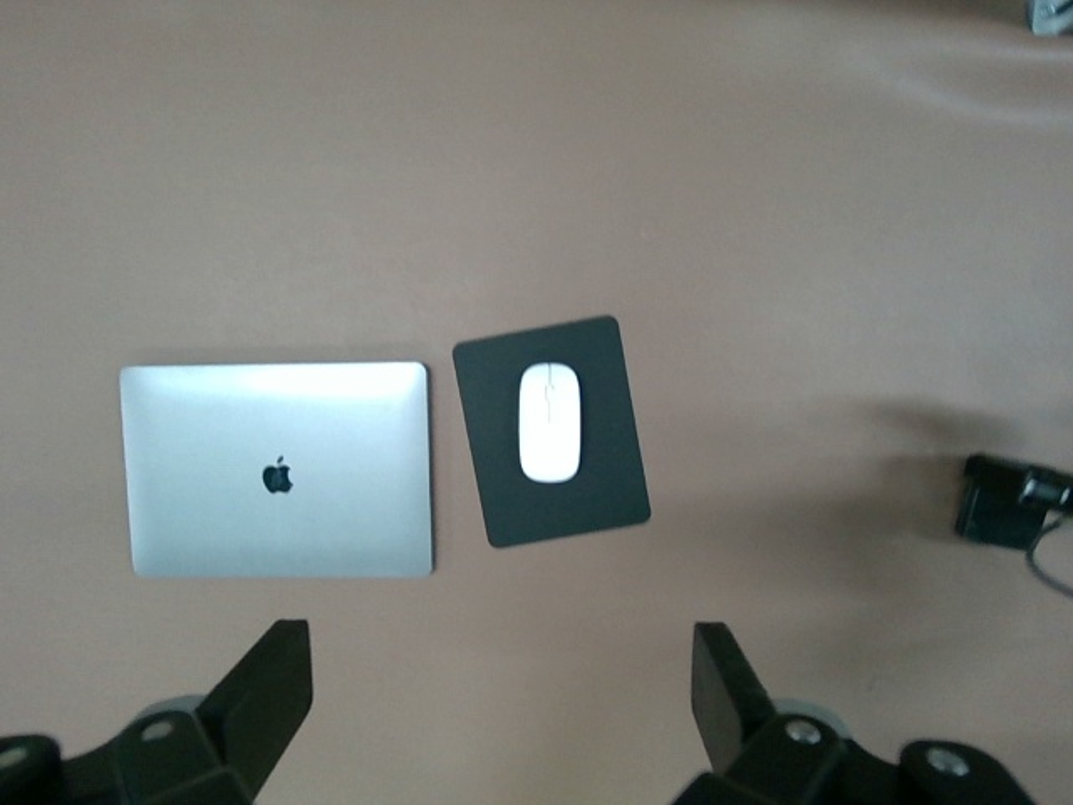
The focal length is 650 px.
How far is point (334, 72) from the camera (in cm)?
61.0
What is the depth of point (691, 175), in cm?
61.3
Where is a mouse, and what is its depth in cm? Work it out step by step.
Pixel: (549, 393)
Opposite edges: (549, 363), (549, 482)
Span in the image = 482 - 363 = 119 px
Actual span: about 11.3 cm
Depth = focal length * actual span / span in the image = 650 * 11.3 / 119 = 61.7 cm
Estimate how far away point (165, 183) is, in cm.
61.9
